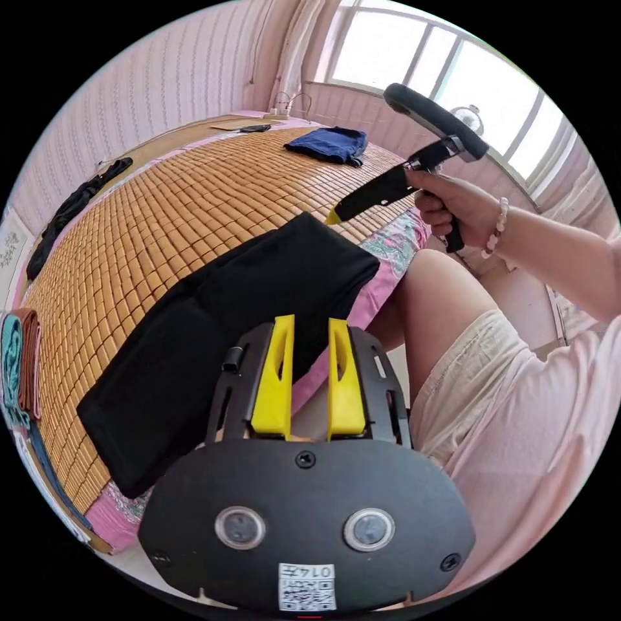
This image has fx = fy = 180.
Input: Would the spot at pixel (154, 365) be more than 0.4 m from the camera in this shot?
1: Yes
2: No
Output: 2
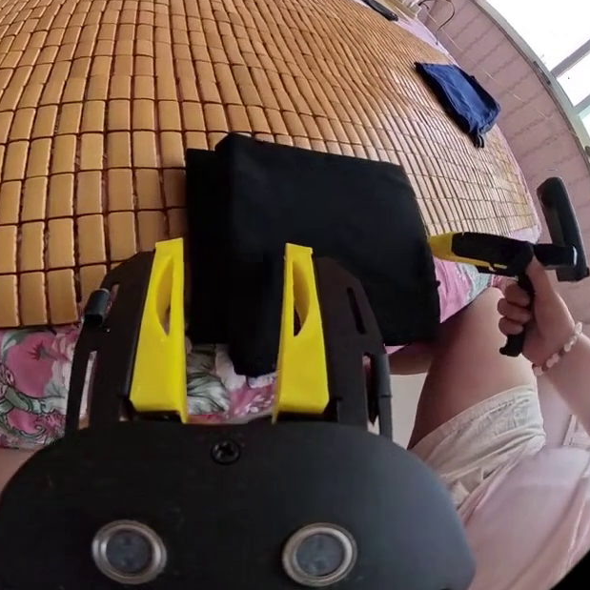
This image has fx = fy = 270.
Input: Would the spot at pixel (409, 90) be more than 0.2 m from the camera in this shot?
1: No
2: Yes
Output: 2
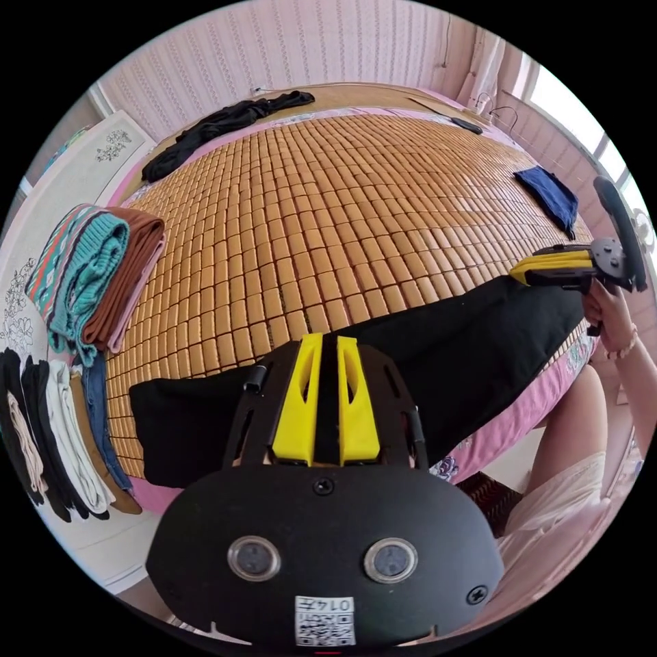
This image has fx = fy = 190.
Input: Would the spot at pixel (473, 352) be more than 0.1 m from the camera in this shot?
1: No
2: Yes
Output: 2
